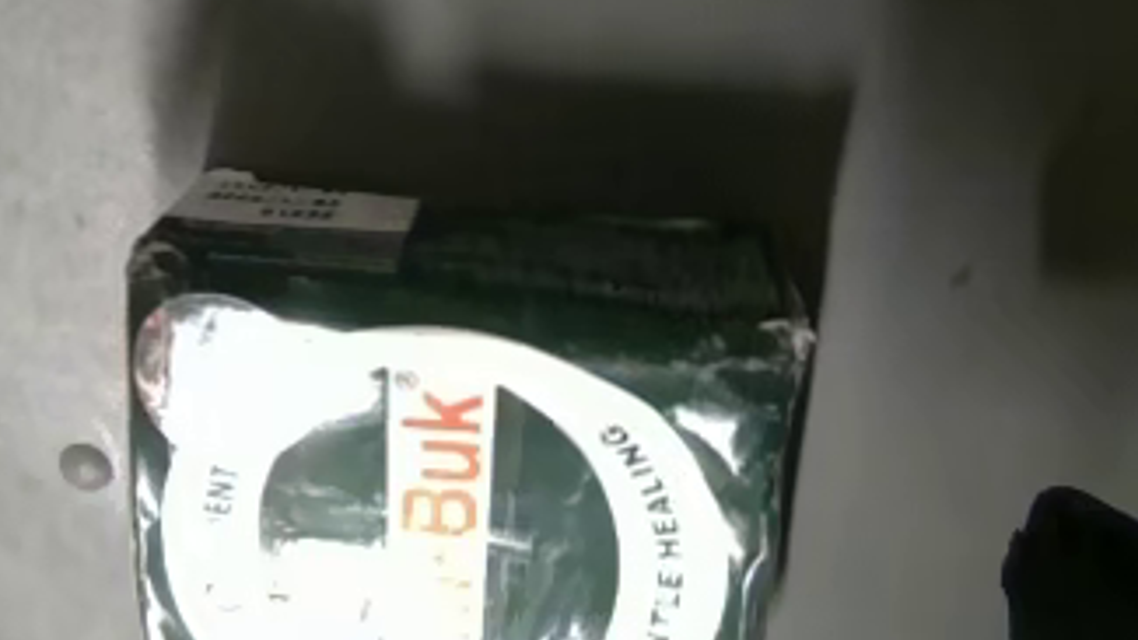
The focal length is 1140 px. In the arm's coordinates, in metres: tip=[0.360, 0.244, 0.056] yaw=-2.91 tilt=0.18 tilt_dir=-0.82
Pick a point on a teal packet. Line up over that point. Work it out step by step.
Teal packet: pixel (467, 403)
Going straight down, the gripper lands at: (450, 485)
Gap right in the image ≈ 0.001 m
Gap up in the image ≈ 0.009 m
Image right, in the arm's axes = (cos(yaw), sin(yaw)) = (cos(-2.91), sin(-2.91)) = (-0.973, -0.230)
Image up, in the arm's axes = (-sin(yaw), cos(yaw)) = (0.230, -0.973)
Move = gap right × image right + gap up × image up = 0.001 × (-0.973, -0.230) + 0.009 × (0.230, -0.973) = (0.001, -0.009) m
Goal = tip + move = (0.360, 0.244) + (0.001, -0.009) = (0.361, 0.235) m
Distance to move = √(0.001² + (-0.009)²) = 0.009 m
Lined up before the move (within 0.02 m)? 0.009 < 0.02, so yes
